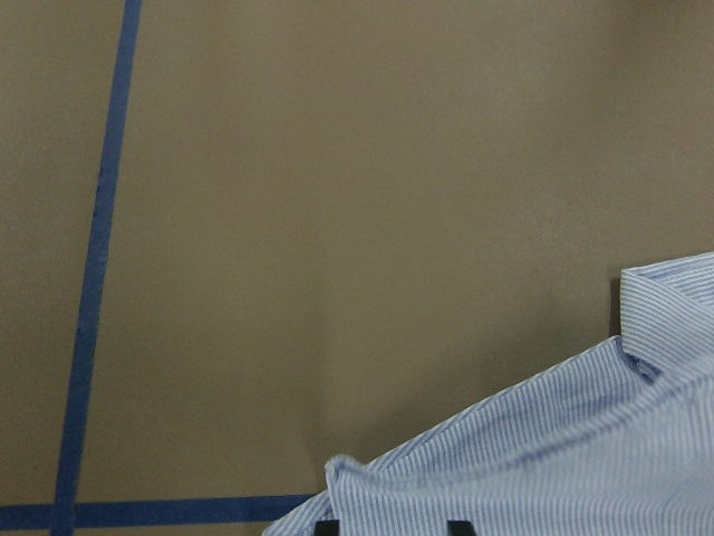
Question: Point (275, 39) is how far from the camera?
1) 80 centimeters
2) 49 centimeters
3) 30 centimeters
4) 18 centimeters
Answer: 3) 30 centimeters

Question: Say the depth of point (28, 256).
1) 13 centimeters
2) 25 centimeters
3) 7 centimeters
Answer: 2) 25 centimeters

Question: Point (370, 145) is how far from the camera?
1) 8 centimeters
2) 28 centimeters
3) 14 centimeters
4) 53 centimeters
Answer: 2) 28 centimeters

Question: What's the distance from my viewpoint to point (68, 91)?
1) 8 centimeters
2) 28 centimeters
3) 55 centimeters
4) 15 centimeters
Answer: 2) 28 centimeters

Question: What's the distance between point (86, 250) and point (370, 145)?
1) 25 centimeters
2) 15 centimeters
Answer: 2) 15 centimeters

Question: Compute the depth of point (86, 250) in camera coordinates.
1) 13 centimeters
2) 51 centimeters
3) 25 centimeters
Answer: 3) 25 centimeters

